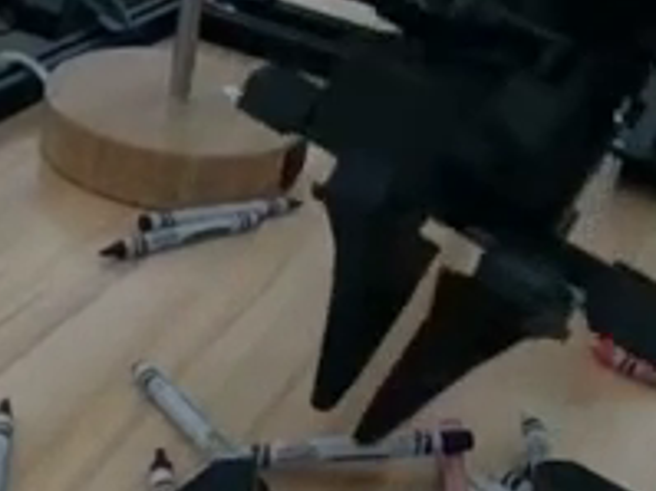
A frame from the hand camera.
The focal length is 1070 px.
Q: What margin of depth does the spot at pixel [143, 387] have over the spot at pixel [545, 103] (cm)? Roughly is fine.
A: 10 centimetres
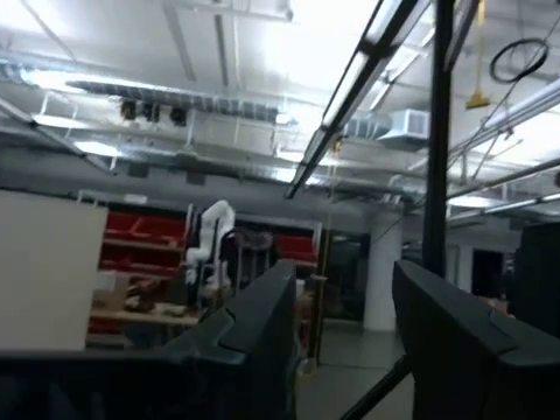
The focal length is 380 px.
Q: What margin of depth does the spot at pixel [358, 239] have over the spot at pixel [543, 27] (cm)? Roughly is fine.
A: 290 centimetres
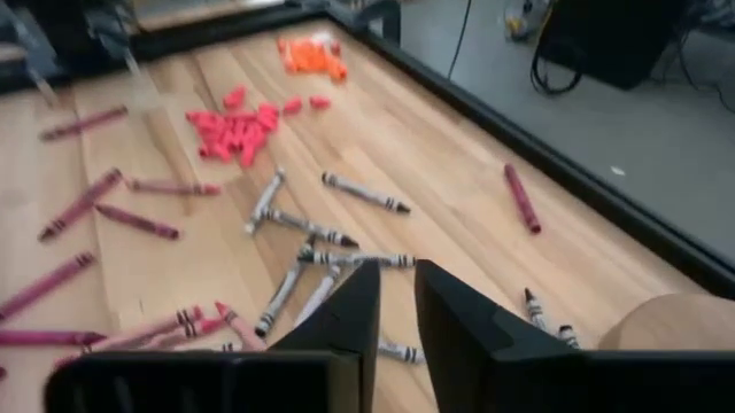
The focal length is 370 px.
Q: What margin of depth does the spot at pixel [461, 216] have over the spot at pixel [141, 339] (cm)? Roughly is fine.
A: 8 centimetres
